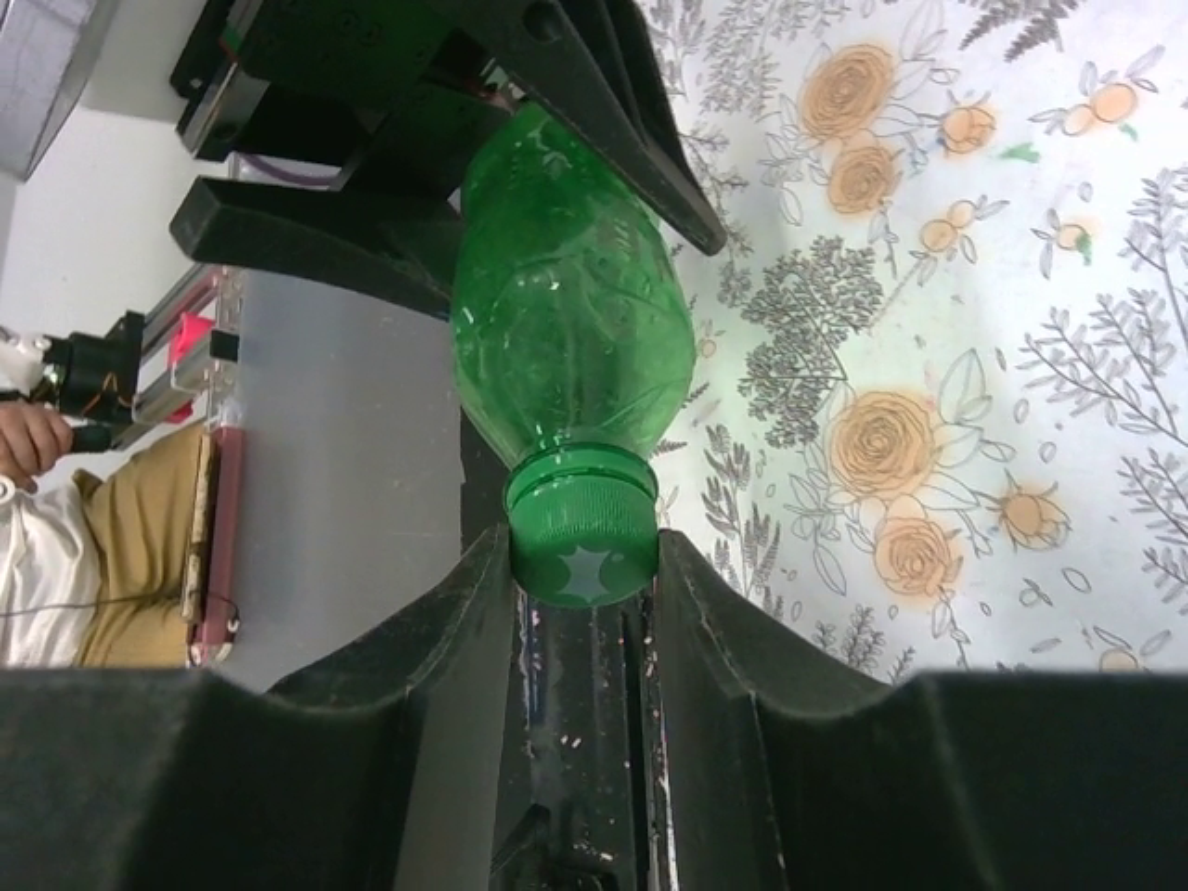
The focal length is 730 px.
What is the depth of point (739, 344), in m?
0.31
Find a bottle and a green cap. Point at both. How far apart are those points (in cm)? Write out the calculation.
Bottle: at (570, 323), depth: about 16.0 cm
Green cap: at (580, 500), depth: about 13.7 cm
Gap in the image plane: about 3.7 cm
Depth gap = 16.0 - 13.7 = 2.3 cm
Distance = sqrt(gap in the image plane^2 + depth gap^2) = sqrt(3.7^2 + 2.3^2) = 4.4 cm
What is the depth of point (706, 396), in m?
0.32
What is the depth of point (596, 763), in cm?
33.6
